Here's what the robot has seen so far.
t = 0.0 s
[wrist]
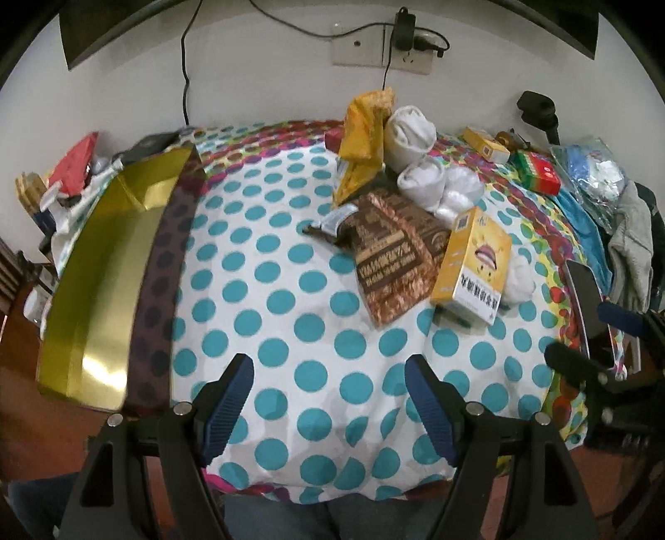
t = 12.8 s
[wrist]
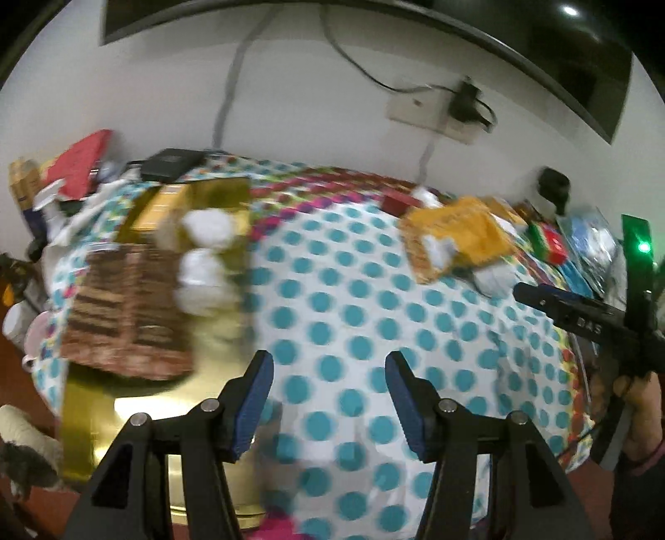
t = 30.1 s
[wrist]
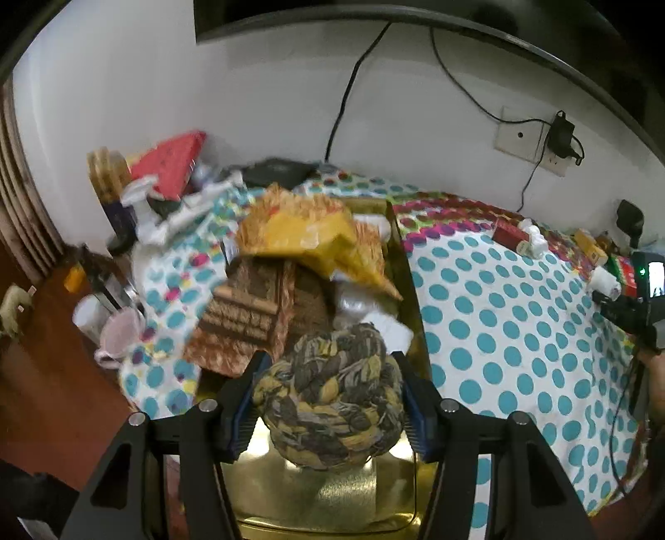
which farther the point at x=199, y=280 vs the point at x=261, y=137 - the point at x=261, y=137
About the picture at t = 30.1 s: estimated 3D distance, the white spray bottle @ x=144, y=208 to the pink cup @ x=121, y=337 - 23.2 cm
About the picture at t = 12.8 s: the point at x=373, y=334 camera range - 23.4 cm
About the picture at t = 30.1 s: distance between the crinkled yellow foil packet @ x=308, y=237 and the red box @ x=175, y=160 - 44.5 cm
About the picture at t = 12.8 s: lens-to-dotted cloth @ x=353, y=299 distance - 25.6 cm
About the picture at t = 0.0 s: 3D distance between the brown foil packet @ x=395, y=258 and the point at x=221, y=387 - 15.4 cm
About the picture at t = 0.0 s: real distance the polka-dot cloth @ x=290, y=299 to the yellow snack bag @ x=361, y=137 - 15.4 cm
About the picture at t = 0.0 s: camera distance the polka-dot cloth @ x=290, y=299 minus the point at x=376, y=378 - 3.6 cm
